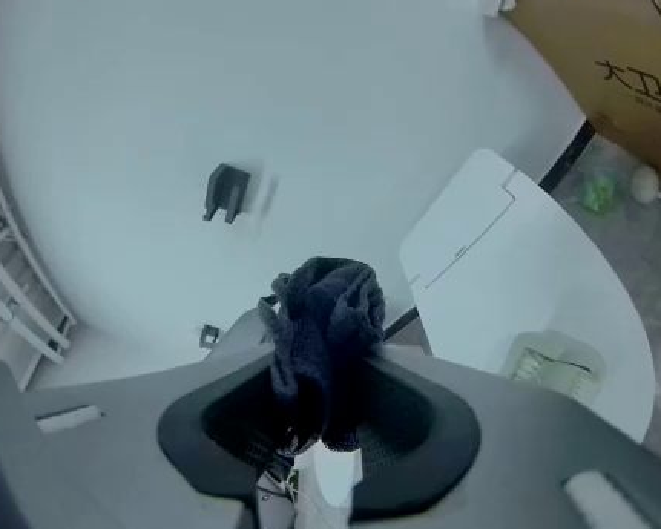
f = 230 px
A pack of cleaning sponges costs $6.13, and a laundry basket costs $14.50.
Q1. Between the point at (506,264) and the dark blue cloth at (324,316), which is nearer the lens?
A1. The dark blue cloth is closer to the camera.

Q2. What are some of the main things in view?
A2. A dark cloth, gripper jaws, a white table, a cardboard box and a wall

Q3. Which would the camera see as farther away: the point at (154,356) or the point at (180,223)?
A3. Looks like the point at (154,356).

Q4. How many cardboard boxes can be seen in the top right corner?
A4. One

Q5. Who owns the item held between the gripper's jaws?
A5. Can't tell from the photo

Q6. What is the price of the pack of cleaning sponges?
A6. $6.13

